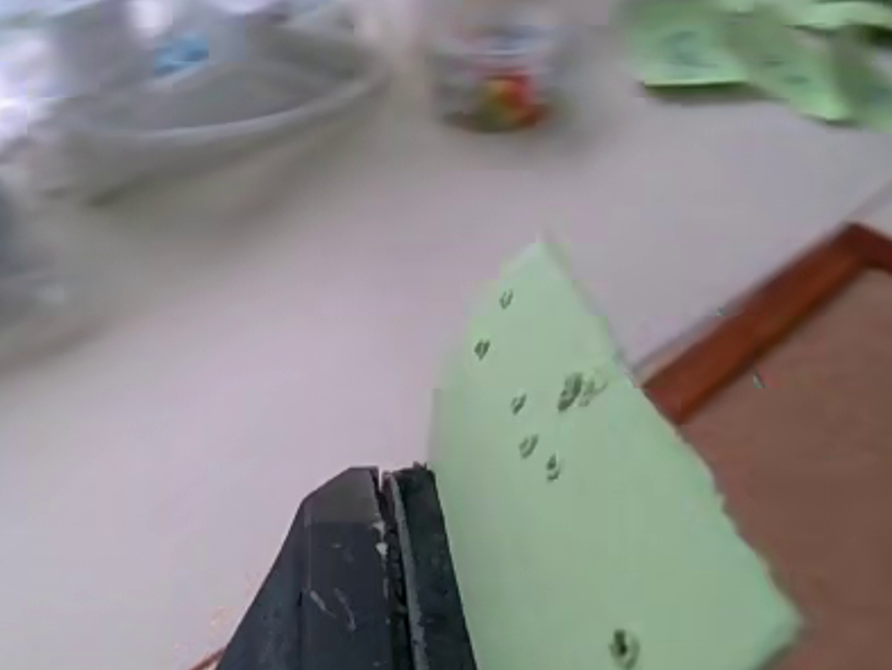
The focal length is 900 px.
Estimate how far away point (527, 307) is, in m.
0.079
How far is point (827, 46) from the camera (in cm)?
42.5
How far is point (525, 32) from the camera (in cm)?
38.5
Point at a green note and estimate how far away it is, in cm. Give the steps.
Pixel: (672, 32)
Edge pixels: (628, 44), (723, 39)
Span in the image = √((723 - 628)² + (44 - 39)²) = 95 px
Physical span ≈ 4.5 cm
Depth = focal length × physical span / span in the image = 900 × 4.5 / 95 = 42.6 cm
